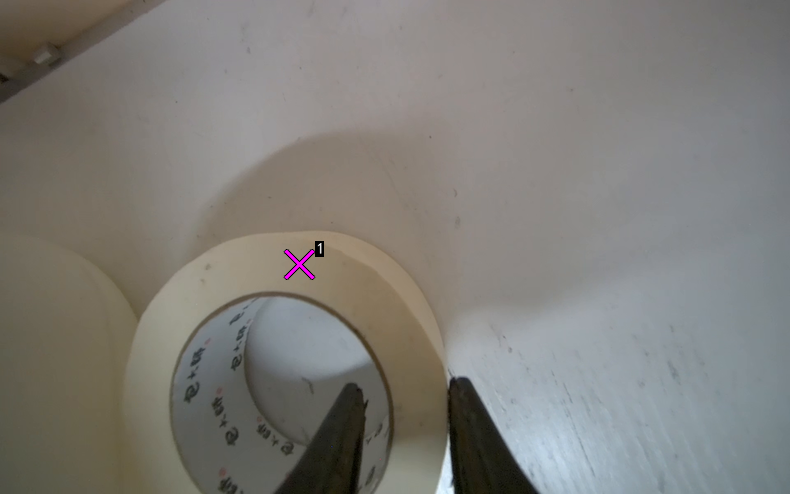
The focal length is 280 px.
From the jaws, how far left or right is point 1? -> left 3.2 centimetres
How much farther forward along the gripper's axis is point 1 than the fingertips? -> 1.2 centimetres
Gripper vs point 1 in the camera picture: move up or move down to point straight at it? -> up
